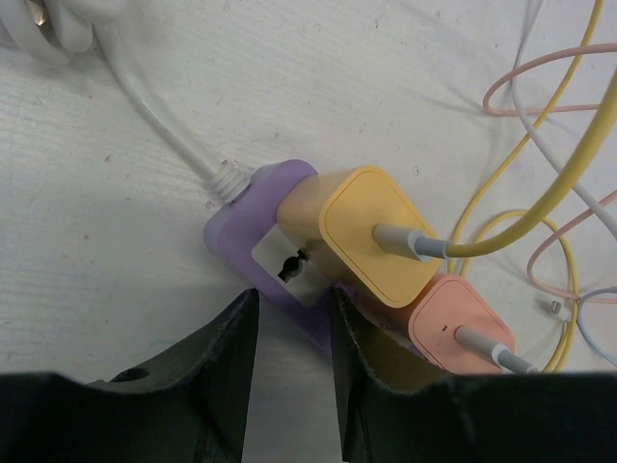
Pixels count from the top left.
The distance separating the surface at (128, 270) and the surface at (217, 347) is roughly 0.078 metres.
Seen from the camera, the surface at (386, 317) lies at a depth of 0.127 metres.
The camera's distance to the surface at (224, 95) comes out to 0.157 metres.
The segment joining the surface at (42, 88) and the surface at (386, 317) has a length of 0.146 metres.
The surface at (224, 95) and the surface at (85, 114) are 0.053 metres apart.
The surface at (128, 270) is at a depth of 0.147 metres.
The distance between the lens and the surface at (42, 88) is 0.133 metres.
